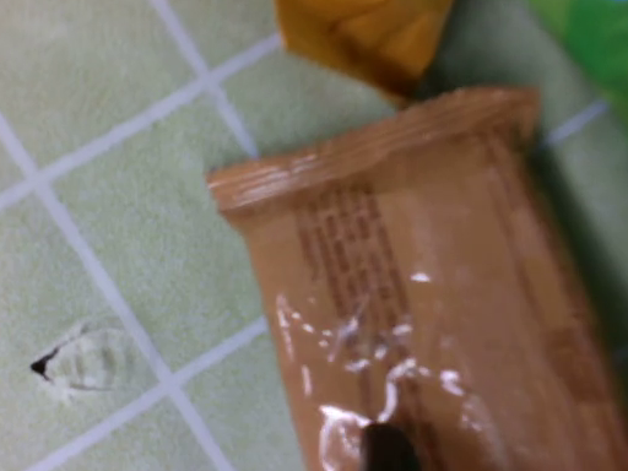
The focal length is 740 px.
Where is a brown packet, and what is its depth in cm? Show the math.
Position in the image: (426, 306)
Edges: (290, 402), (589, 314)
Size in pixels = √((589 - 290)² + (402 - 314)²) = 312 px
Real size ≈ 5.2 cm
Depth = focal length · real size / size in pixels = 740 · 5.2 / 312 = 12.3 cm
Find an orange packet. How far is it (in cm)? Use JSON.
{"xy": [368, 23], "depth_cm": 11.4}
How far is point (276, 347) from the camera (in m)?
0.136
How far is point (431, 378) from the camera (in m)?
0.124
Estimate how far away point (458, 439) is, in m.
0.121
